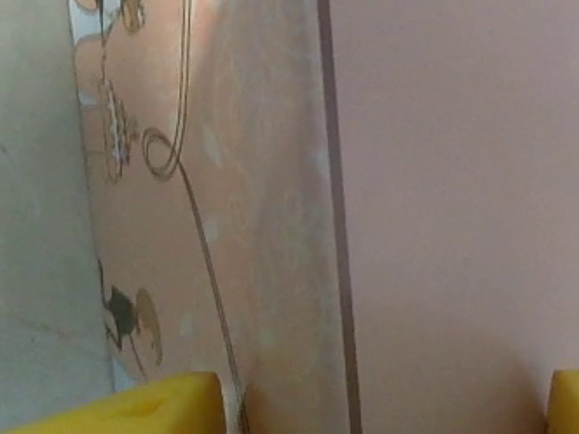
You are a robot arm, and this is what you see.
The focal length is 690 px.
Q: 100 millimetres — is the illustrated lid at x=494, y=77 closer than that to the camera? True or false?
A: True
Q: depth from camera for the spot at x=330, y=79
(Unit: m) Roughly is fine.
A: Estimated at 0.07 metres.
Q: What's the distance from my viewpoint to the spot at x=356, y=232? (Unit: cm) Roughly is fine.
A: It's roughly 8 centimetres from the lens.
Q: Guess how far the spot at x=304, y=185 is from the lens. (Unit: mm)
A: Depth: 77 millimetres.
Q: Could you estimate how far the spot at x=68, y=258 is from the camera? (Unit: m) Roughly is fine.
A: 0.14 metres.
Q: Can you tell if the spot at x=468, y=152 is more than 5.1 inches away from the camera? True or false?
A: False
